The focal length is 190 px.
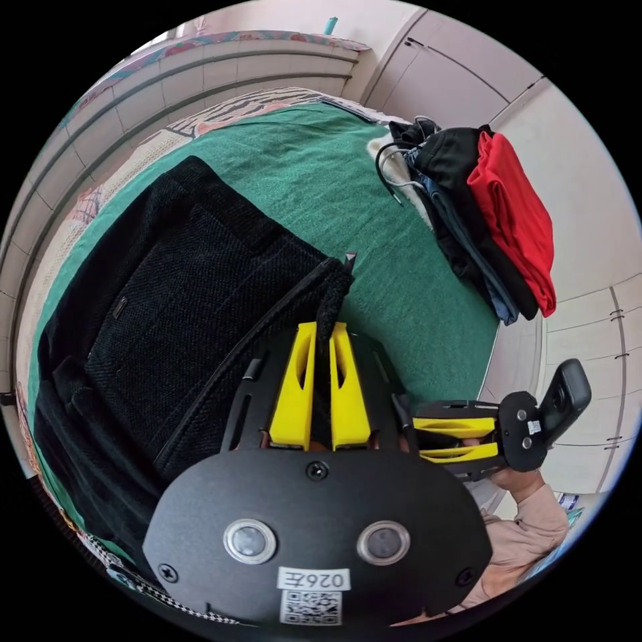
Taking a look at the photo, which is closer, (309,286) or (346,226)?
(309,286)

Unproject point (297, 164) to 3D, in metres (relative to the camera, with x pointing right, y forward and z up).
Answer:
(-0.042, 0.244, 0.273)

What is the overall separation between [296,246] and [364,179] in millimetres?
217

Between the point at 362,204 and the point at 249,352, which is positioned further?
the point at 362,204

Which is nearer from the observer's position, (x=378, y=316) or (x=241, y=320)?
(x=241, y=320)

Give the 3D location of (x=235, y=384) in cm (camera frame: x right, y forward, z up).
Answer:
(-8.1, 15.8, -5.4)

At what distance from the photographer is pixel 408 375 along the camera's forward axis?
0.228 metres

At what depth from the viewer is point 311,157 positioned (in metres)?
0.253

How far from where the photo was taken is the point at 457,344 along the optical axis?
27.0cm

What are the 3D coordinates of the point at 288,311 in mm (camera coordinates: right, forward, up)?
(-32, 170, 14)

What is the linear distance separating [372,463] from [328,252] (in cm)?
22.1

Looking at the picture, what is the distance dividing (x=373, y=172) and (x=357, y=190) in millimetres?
78

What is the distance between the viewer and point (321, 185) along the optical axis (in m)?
0.243

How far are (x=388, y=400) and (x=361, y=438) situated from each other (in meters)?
0.021

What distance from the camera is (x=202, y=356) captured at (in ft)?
0.514

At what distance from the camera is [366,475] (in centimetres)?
4.5

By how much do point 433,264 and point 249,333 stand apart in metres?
0.304

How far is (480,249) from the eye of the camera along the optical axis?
0.790 ft

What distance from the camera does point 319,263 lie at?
0.591ft

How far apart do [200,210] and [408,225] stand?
312 millimetres

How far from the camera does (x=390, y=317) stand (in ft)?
0.775
